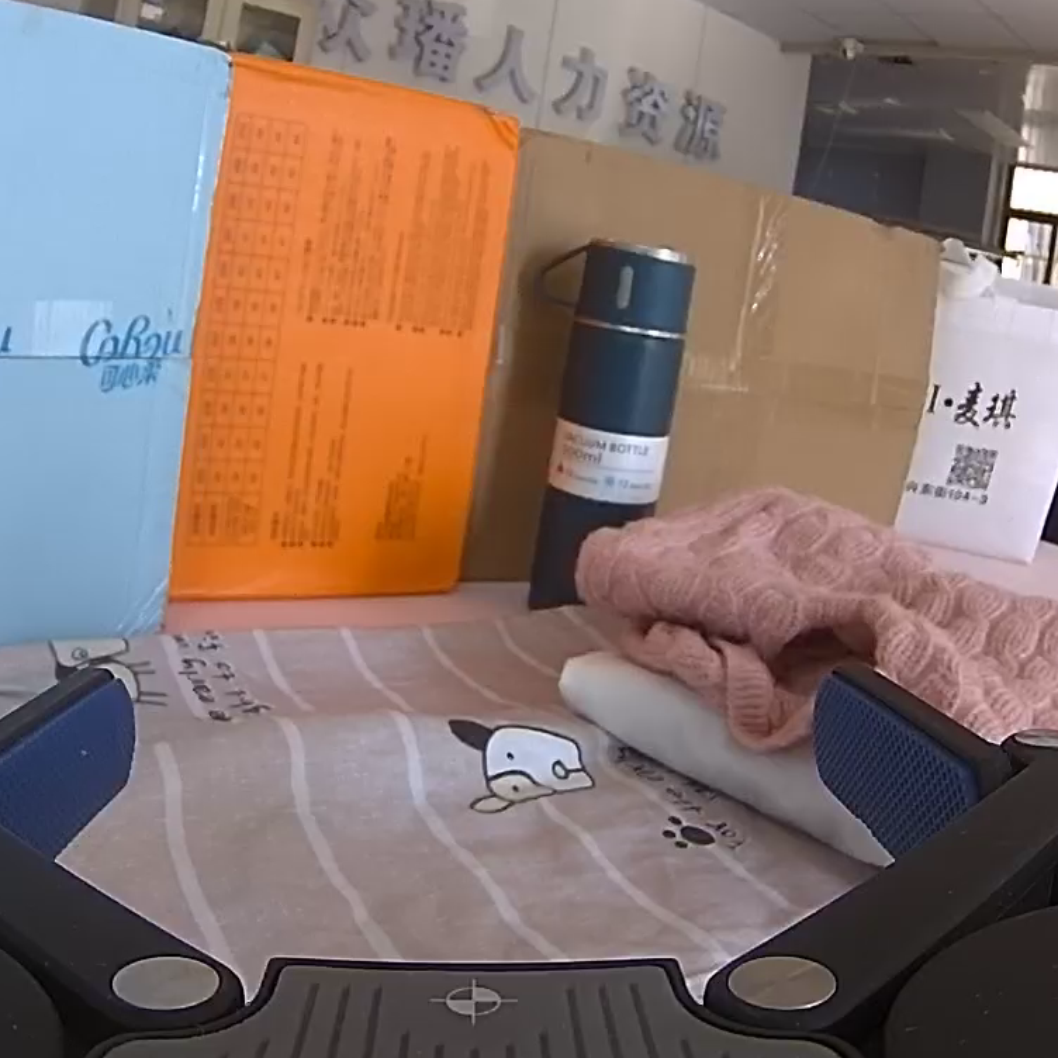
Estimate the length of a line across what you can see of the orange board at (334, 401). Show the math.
True size ≈ 28.6 cm
Opposite edges: (308, 596), (378, 83)
Apparent size = √((378 − 308)² + (596 − 83)²) = 518 px
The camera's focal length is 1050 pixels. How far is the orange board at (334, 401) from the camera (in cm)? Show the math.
Depth = focal length × true size ÷ apparent size = 1050 × 28.6 ÷ 518 = 58.0 cm
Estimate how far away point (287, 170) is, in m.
0.529
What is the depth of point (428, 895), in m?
0.306
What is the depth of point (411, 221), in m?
0.572
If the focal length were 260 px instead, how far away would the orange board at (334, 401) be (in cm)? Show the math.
Depth = focal length × true size ÷ apparent size = 260 × 28.6 ÷ 518 = 14.4 cm
